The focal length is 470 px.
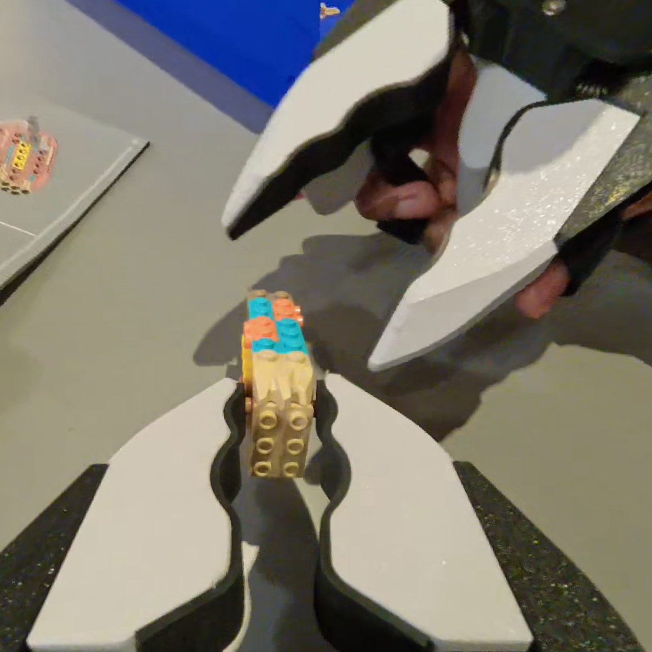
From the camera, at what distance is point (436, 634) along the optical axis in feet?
0.190

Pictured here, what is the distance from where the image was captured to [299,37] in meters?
0.289

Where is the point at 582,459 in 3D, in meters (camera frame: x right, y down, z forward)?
(0.114, 0.062, 0.215)

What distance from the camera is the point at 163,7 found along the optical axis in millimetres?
338

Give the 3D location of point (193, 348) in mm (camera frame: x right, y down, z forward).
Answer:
(-56, 11, 196)

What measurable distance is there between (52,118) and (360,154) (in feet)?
0.580

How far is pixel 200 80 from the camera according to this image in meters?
0.328

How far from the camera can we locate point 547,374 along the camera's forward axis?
24.3cm

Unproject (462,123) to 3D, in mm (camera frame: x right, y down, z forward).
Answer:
(45, -65, 184)

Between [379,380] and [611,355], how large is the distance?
13.7 cm

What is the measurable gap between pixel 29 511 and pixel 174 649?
0.109 m

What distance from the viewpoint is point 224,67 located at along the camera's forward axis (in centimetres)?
33.6

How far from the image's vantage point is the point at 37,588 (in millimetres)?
60

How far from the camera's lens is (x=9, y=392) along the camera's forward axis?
16.0cm

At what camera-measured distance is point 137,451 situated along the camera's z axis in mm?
91

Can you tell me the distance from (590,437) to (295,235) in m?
0.173
